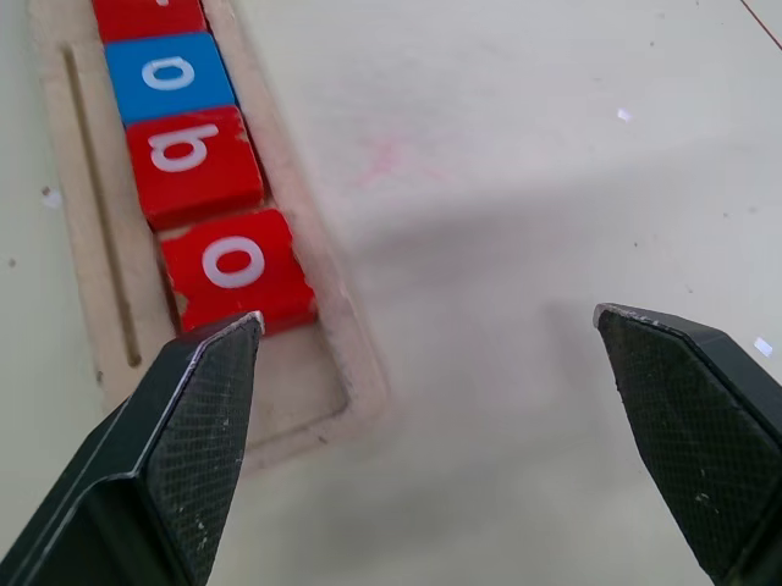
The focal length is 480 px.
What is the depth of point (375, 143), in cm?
14.0
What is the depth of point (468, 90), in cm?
15.2
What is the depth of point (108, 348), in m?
0.106
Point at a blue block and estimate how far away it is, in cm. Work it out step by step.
Pixel: (164, 76)
Edge pixels: (113, 85), (222, 63)
Size in pixels = √((222 − 113)² + (85 − 63)²) = 111 px
Physical size ≈ 3.1 cm
Depth = focal length × physical size ÷ size in pixels = 480 × 3.1 ÷ 111 = 13.4 cm
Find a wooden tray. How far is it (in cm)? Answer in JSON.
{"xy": [319, 375], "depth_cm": 10.9}
